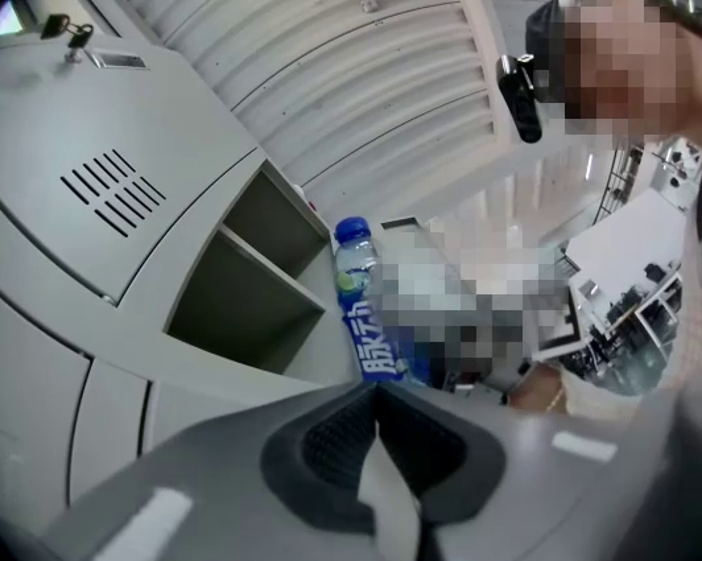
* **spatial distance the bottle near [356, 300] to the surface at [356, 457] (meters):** 0.125
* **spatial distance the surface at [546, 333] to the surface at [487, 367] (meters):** 0.056
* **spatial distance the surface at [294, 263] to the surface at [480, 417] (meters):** 0.559
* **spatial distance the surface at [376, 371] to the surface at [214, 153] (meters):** 0.328
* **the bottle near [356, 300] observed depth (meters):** 0.184
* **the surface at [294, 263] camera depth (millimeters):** 564
